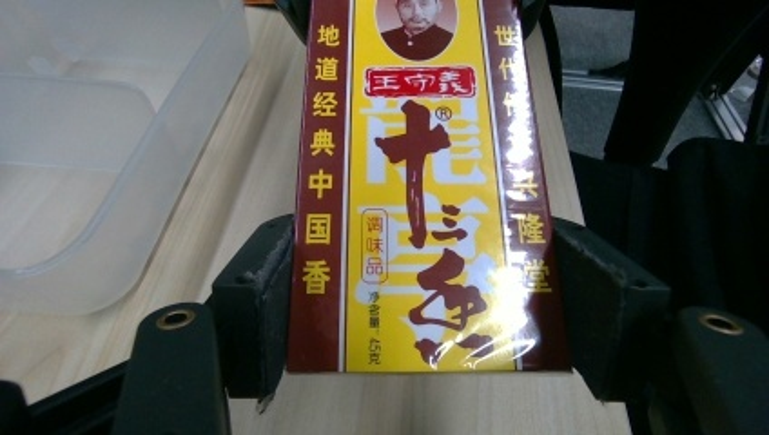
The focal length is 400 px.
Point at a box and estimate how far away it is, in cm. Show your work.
Position in the image: (425, 294)
Opposite edges: (298, 186), (545, 186)
Apparent size = 545 - 298 = 247 px
Real size ≈ 5.7 cm
Depth = focal length · real size / apparent size = 400 · 5.7 / 247 = 9.2 cm
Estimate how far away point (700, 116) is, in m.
1.309
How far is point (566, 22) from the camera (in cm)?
151.8
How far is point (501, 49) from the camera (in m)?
0.100
